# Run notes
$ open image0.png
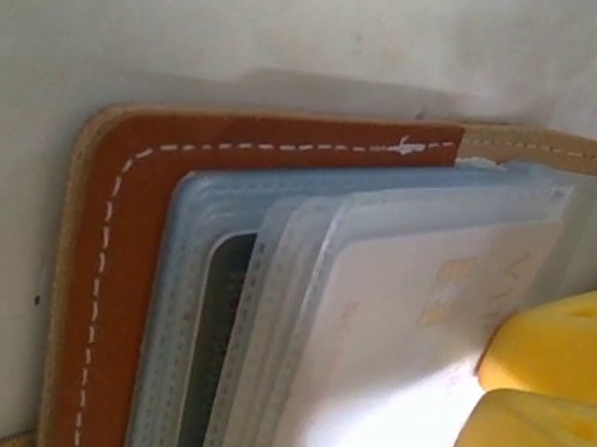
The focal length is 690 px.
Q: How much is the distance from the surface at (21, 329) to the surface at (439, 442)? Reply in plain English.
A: About 8.6cm, straight-line.
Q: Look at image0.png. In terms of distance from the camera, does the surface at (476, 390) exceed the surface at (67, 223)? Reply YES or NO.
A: YES.
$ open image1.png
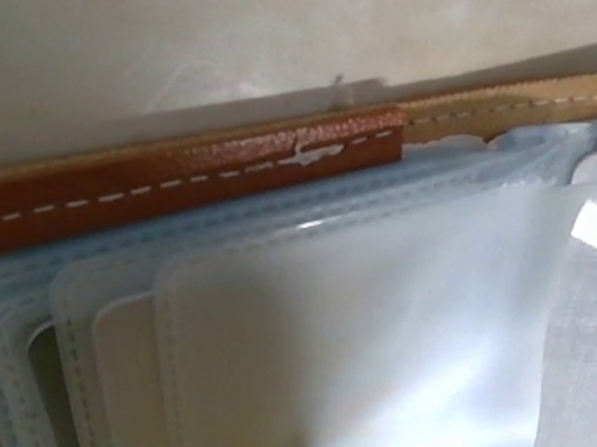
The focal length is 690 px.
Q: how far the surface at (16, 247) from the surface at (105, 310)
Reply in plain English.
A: Roughly 1.0cm in a straight line.
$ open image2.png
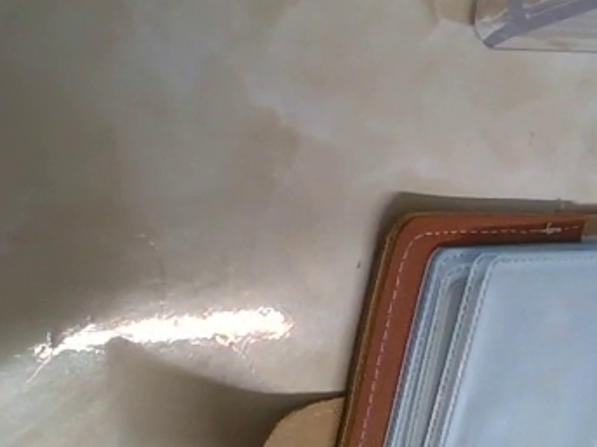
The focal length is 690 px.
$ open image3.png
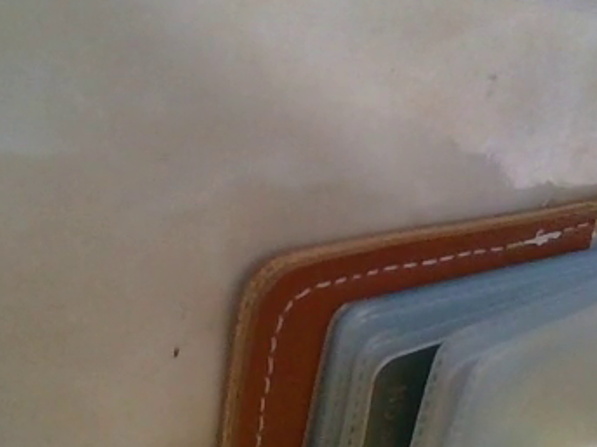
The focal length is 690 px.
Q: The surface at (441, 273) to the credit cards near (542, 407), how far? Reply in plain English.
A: Estimated: 3.1cm.
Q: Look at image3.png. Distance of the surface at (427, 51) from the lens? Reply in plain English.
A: 7.4cm or so.
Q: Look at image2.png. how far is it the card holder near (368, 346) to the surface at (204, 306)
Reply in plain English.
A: ~3.7cm
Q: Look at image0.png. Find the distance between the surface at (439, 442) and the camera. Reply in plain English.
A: 12.9cm, roughly.
